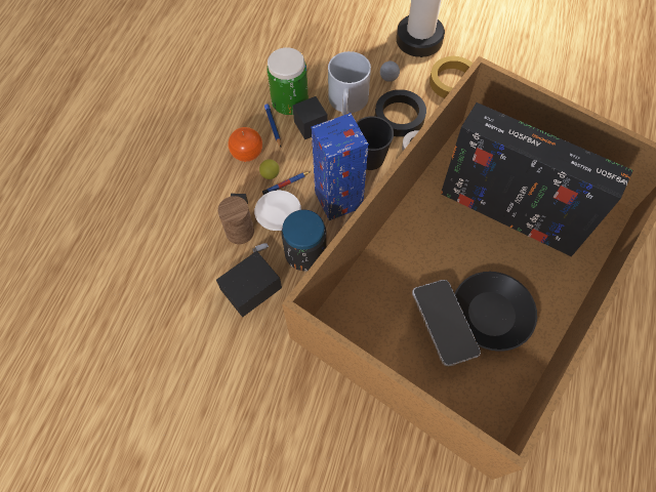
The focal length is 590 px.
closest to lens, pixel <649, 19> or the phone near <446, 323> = The phone near <446, 323>
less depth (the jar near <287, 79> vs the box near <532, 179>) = The box
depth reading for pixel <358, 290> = 106.3 cm
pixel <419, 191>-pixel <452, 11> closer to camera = Pixel <419, 191>
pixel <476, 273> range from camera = 107.6 cm
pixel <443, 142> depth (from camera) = 118.5 cm
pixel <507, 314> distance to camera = 103.6 cm
